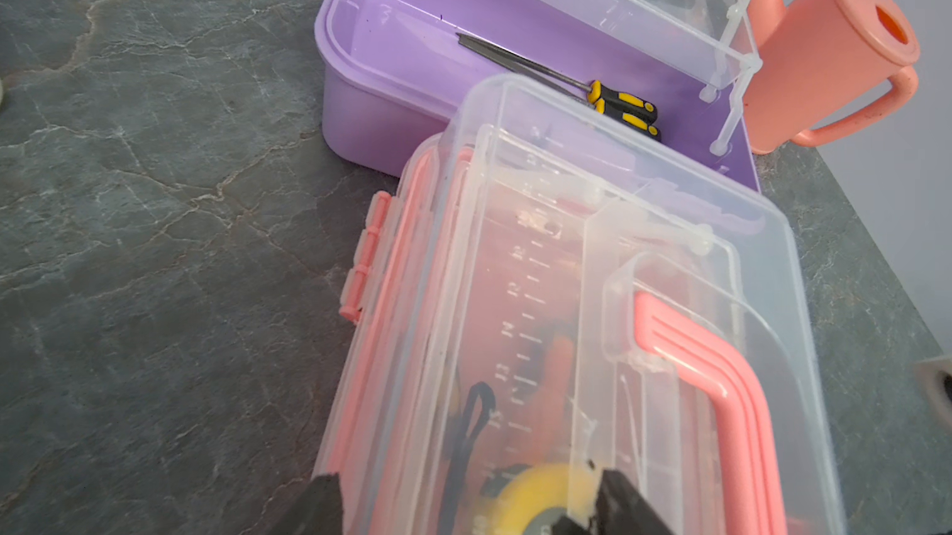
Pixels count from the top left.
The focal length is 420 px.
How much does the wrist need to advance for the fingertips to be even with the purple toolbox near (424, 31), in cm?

28.3 cm.

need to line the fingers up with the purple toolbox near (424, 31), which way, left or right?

Left.

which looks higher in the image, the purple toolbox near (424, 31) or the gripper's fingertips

The purple toolbox near (424, 31).

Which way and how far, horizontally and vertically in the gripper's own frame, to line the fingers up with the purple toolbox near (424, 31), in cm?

Left 2.3 cm, then up 8.8 cm.

